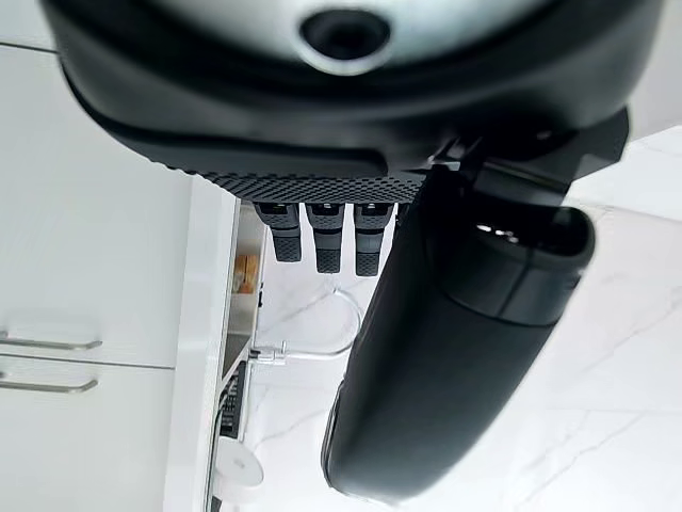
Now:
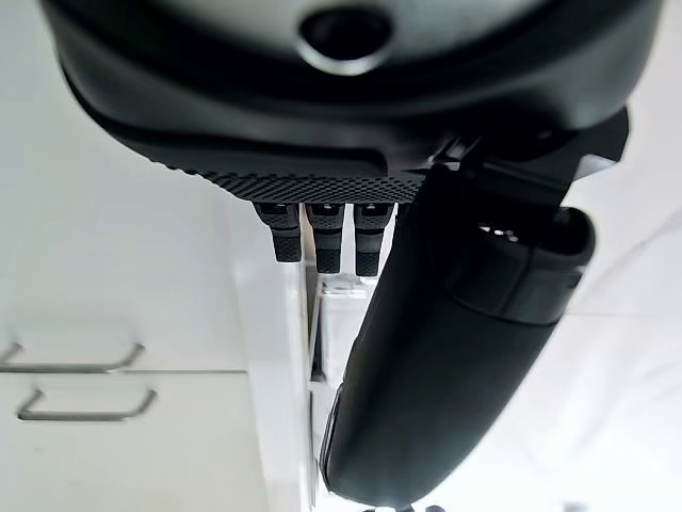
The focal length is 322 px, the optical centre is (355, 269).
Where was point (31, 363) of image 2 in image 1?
out of view
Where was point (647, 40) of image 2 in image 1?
on the gripper
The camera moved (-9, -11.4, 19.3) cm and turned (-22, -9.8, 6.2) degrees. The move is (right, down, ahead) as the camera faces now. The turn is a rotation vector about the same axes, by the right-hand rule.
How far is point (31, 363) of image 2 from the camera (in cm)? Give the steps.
Same point in image 1: out of view, so can't triangulate
Depth by eye ~ 32.9 cm
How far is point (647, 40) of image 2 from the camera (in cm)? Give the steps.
Same point in image 1: it moves with the camera, so can't triangulate
Depth by eye ~ 5.0 cm
